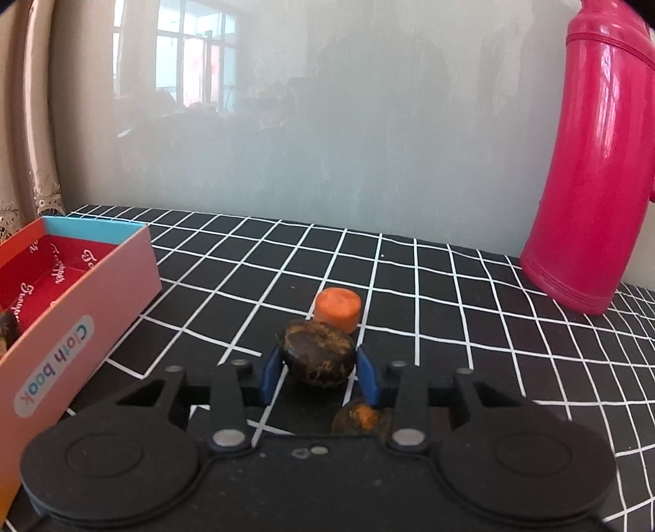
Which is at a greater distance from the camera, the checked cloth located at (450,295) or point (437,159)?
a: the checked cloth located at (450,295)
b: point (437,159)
b

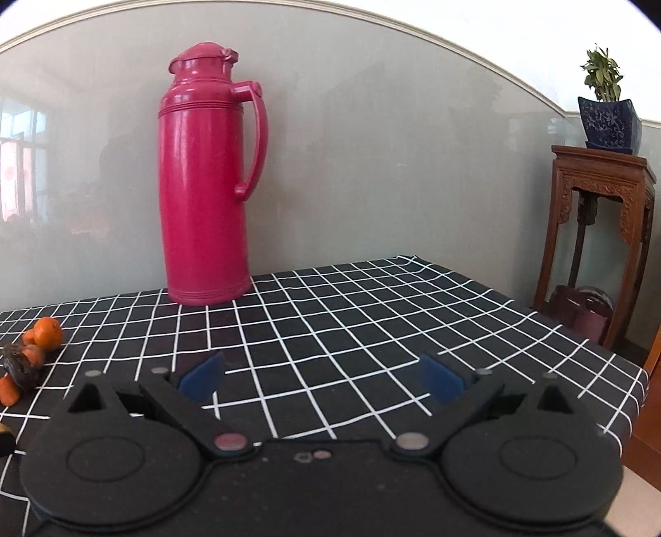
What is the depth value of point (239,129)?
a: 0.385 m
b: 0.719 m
a

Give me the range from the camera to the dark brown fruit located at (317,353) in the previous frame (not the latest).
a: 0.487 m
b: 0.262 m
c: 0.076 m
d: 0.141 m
d

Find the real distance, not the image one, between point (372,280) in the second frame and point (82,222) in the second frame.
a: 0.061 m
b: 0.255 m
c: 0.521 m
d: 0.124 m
c

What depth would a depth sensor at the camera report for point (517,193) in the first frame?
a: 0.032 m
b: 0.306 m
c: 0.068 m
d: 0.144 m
b

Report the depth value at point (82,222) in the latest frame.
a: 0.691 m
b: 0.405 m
b

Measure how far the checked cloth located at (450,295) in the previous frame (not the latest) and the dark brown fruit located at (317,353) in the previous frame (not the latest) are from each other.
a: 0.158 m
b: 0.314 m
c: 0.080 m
a

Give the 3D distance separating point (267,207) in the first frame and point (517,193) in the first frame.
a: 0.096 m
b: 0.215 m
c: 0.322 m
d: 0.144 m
c

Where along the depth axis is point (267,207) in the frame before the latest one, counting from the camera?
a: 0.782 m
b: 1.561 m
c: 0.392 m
c

